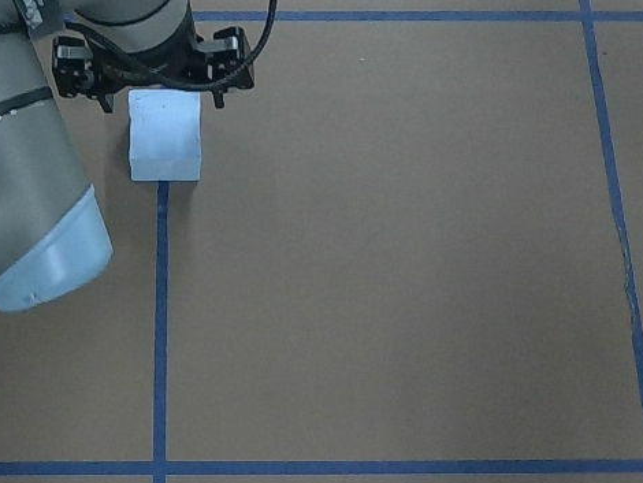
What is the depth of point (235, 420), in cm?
77.0
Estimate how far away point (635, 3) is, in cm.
90.7
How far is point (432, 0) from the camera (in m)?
0.906
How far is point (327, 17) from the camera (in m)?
0.899
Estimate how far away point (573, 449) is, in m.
0.767
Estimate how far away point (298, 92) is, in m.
0.873
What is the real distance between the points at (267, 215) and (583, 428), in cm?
30.6
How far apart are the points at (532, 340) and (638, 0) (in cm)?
34.8
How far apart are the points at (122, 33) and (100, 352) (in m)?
0.314
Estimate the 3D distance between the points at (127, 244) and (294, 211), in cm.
14.7
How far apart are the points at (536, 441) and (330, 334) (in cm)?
18.2
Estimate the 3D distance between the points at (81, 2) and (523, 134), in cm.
49.3
